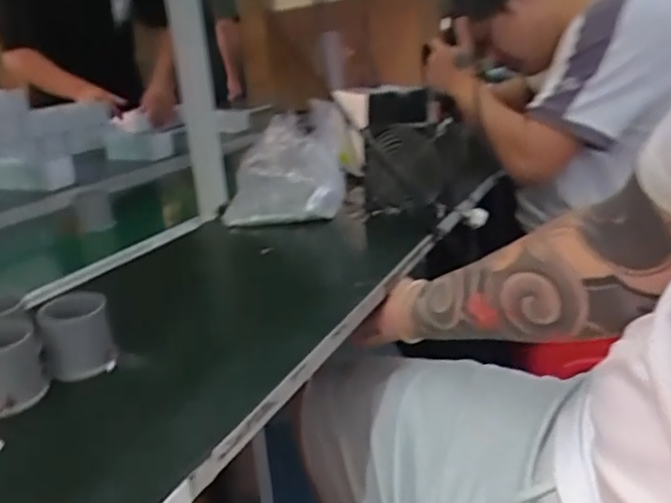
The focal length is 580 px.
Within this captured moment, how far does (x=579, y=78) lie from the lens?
0.931 m

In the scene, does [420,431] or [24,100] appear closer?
[420,431]

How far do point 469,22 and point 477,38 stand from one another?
3.7cm

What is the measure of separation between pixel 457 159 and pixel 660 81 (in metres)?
0.357

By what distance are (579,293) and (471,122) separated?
0.775 metres

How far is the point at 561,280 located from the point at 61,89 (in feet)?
5.358

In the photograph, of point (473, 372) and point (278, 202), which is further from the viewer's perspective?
point (278, 202)

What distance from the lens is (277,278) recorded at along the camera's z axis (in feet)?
2.540

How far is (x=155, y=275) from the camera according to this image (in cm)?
71.7

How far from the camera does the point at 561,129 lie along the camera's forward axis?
93.5cm

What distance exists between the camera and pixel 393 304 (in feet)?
2.023

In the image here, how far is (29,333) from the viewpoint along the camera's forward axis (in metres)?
0.438

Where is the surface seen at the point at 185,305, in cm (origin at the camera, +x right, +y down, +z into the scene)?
(-19.2, 6.9, 73.4)

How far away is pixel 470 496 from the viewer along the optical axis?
468 millimetres

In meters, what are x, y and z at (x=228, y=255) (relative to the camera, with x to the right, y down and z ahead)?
(-0.141, 0.005, 0.762)

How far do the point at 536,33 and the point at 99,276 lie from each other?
954mm

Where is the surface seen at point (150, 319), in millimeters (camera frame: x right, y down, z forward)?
(-231, 85, 713)

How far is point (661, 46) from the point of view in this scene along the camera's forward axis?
0.908 metres

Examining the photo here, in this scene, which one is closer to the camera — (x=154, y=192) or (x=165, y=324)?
(x=165, y=324)

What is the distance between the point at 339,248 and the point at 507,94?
0.665m

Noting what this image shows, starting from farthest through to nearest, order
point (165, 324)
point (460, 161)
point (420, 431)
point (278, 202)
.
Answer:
point (460, 161) → point (278, 202) → point (165, 324) → point (420, 431)

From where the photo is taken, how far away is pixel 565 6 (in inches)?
46.14

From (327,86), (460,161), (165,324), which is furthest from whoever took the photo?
(327,86)
